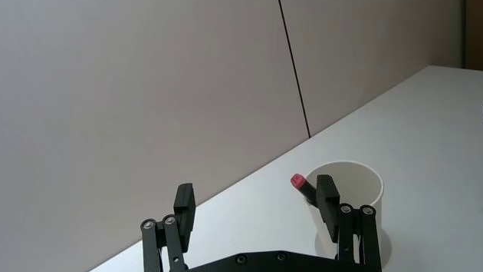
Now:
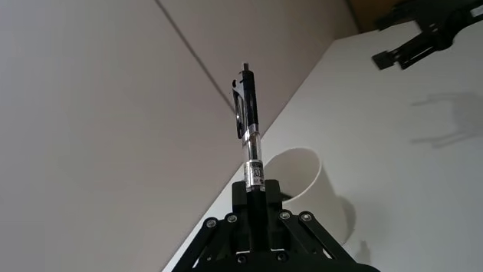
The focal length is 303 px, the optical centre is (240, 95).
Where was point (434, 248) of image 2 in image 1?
out of view
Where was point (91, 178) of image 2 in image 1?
[140, 110]
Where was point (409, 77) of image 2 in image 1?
out of view
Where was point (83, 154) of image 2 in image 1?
[142, 86]
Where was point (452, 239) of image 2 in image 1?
out of view
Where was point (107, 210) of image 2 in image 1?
[143, 143]
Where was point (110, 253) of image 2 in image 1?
[131, 182]
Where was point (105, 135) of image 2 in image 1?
[166, 77]
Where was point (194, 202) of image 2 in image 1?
[218, 170]
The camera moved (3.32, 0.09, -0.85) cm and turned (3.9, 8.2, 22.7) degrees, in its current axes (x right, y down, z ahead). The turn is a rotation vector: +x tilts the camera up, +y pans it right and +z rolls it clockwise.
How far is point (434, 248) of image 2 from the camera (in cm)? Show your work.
Same point in image 1: out of view, so can't triangulate
Estimated depth ~ 32.4 cm
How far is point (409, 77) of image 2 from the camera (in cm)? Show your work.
Same point in image 1: out of view, so can't triangulate
Estimated depth ~ 58.2 cm
